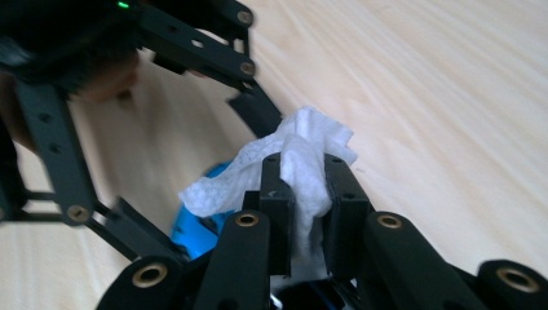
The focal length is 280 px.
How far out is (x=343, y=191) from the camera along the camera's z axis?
0.07 meters

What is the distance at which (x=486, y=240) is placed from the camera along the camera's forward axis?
132mm

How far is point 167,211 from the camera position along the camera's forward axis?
0.473 feet

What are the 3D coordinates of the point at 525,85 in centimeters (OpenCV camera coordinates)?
(16.1, -4.4, 17.8)

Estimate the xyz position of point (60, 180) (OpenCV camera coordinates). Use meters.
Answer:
(-0.072, 0.009, 0.094)

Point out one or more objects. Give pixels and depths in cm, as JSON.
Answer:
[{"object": "crumpled white wipe", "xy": [291, 168], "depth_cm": 8.0}]

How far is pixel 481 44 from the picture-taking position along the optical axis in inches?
7.82

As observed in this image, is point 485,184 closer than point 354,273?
No

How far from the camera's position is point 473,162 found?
15.2 cm

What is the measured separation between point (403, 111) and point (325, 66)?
60 millimetres

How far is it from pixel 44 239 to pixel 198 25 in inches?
5.07

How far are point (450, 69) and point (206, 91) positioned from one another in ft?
0.54

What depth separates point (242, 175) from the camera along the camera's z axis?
8.6 centimetres

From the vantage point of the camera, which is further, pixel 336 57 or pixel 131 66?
pixel 336 57

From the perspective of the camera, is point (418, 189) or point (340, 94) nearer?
point (418, 189)

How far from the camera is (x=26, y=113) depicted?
3.58 inches

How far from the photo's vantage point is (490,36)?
7.97 inches

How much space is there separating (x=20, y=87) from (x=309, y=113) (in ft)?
0.31
